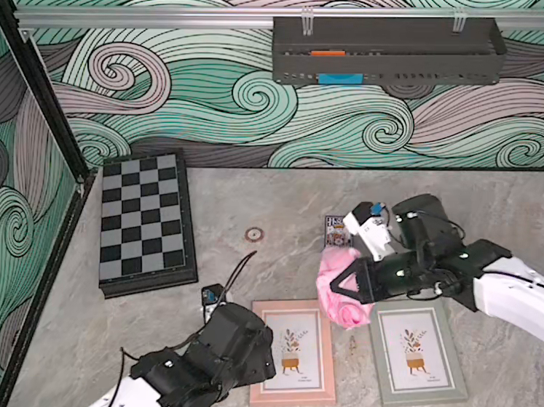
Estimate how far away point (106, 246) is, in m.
1.056
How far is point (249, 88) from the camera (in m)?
1.115
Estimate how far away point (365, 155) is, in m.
1.244
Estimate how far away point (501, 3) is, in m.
0.969
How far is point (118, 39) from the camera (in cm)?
102.6
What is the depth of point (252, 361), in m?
0.742
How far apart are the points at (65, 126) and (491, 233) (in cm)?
95.0
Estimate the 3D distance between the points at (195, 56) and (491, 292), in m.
0.753
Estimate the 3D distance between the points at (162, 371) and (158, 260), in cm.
48.0
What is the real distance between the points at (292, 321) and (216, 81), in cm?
52.2
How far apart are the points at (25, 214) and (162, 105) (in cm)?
35.6
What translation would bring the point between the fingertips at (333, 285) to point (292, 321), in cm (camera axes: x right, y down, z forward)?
-6.9, 8.6, 13.8
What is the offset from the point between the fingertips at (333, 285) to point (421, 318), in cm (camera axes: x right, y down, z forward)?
16.7, 7.8, 12.5
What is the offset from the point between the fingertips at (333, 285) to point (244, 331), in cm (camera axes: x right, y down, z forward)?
-11.7, 2.8, -20.3
